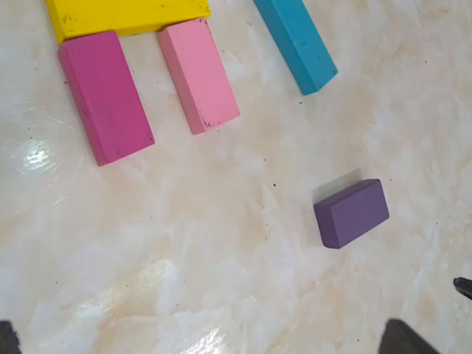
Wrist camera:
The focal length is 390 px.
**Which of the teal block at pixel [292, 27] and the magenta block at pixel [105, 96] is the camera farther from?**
Farther: the teal block

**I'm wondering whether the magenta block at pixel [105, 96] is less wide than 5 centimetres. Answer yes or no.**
yes

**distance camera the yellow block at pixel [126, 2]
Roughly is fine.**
Roughly 21 centimetres.

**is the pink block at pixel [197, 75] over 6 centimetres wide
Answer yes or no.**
no

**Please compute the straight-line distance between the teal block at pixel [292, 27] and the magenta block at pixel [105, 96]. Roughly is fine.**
It comes to 14 centimetres.

